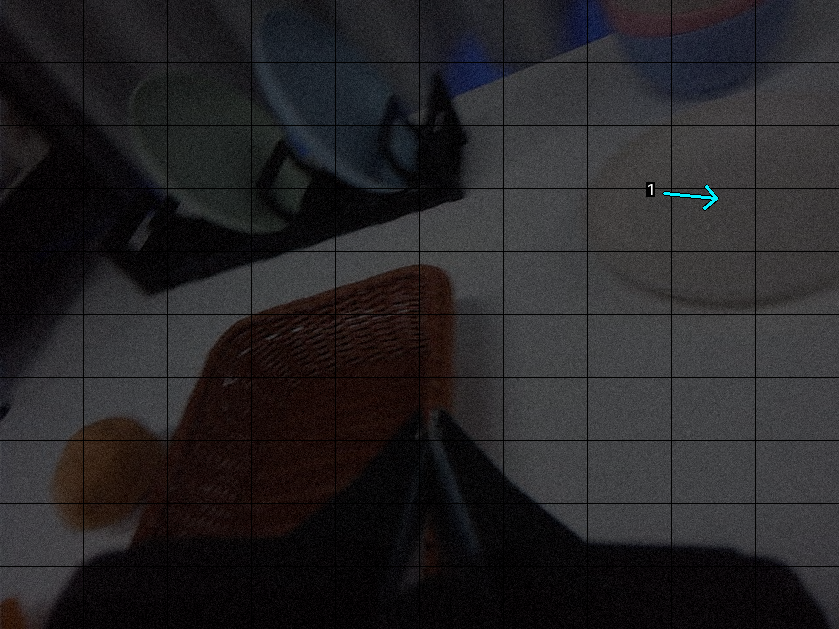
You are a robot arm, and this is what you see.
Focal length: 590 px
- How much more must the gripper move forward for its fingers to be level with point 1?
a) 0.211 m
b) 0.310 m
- b
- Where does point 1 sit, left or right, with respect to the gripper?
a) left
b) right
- b
